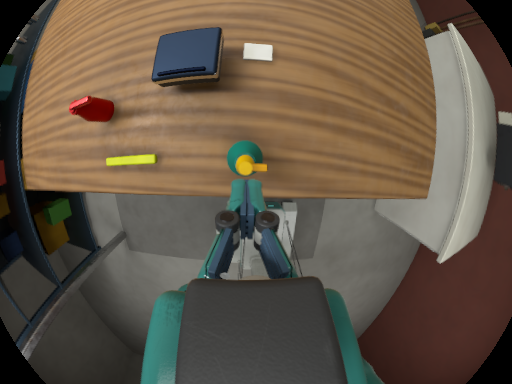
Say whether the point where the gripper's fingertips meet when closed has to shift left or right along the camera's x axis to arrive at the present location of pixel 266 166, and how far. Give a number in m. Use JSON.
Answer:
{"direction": "right", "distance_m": 0.019}

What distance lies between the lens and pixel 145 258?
4.708 feet

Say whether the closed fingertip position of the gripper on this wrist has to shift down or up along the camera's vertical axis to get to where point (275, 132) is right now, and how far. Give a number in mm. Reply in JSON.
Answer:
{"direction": "up", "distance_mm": 146}

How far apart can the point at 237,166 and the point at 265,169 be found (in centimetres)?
3.1

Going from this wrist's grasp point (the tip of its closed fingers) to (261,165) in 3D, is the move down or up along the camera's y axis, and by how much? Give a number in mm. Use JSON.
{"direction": "up", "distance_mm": 35}

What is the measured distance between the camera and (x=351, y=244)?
154.7cm

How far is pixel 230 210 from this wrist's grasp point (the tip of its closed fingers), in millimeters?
32

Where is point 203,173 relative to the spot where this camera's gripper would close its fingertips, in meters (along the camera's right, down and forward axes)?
(-0.119, -0.052, 0.263)

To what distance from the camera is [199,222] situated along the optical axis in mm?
1346

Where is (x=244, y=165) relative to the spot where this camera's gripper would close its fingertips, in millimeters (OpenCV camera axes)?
(-4, -34, 40)

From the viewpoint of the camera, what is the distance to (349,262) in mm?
1624

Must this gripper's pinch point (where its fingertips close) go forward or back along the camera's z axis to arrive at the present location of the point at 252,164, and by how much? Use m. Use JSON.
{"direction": "forward", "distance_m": 0.045}

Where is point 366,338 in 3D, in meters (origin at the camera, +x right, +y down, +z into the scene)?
(2.518, 3.338, 2.291)

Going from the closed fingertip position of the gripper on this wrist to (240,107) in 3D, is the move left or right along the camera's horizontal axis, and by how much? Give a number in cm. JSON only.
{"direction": "left", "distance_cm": 2.8}

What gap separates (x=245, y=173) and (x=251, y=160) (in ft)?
0.066

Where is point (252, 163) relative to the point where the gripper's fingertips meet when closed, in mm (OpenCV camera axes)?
(4, -38, 52)

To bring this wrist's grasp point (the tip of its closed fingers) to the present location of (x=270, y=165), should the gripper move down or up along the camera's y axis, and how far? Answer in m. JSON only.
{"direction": "up", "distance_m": 0.070}

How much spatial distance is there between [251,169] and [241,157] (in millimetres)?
23

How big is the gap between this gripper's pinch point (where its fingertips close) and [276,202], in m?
1.117

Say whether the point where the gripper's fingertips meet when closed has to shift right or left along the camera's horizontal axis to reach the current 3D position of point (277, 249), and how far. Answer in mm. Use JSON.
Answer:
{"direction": "right", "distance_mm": 19}
